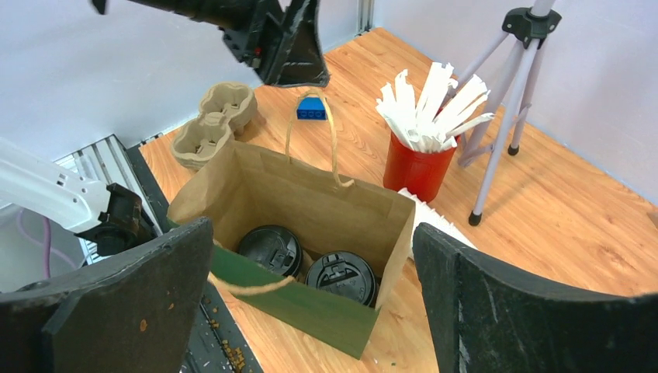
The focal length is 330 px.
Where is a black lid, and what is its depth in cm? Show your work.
Pixel: (268, 245)
Opposite edges: (248, 233), (301, 262)
Size in pixels = sqrt((301 - 248)**2 + (262 - 233)**2) = 60 px
Actual size ~ 8.3 cm
Distance = focal length * actual size / size in pixels = 330 * 8.3 / 60 = 45.7 cm
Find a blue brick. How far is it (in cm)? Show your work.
Pixel: (311, 112)
Opposite edges: (297, 108), (324, 108)
Size in pixels = 324 - 297 = 27 px
Actual size ~ 5.9 cm
Distance = focal length * actual size / size in pixels = 330 * 5.9 / 27 = 72.1 cm
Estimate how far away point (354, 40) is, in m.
0.904
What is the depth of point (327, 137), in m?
0.717
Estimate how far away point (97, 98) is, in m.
0.677
